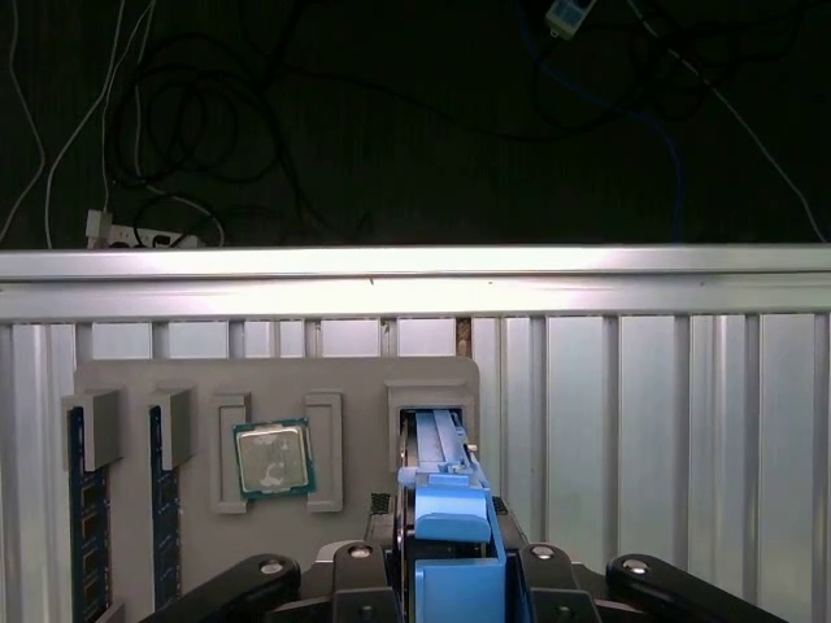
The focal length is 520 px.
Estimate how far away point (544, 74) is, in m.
1.100
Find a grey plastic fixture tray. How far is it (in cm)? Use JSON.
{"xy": [273, 377], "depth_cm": 26.1}
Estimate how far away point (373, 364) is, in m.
0.266
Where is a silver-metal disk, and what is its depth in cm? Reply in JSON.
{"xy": [434, 440], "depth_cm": 18.7}
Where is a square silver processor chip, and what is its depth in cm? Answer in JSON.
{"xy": [273, 457], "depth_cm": 25.1}
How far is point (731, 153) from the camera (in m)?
1.123
